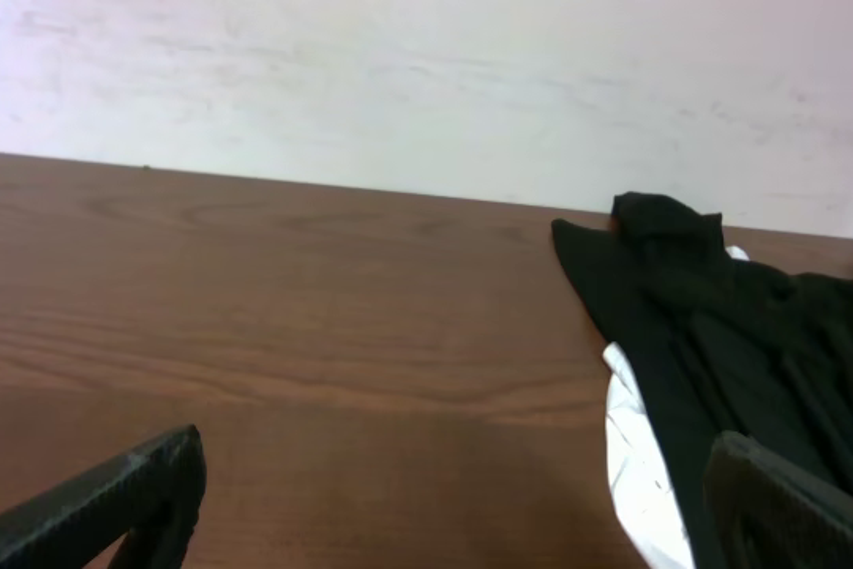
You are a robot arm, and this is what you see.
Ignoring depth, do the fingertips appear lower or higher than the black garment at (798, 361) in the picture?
Lower.

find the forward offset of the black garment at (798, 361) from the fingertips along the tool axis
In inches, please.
About 9 inches.

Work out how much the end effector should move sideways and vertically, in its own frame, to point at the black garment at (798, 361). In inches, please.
9 inches to the right, 5 inches down.

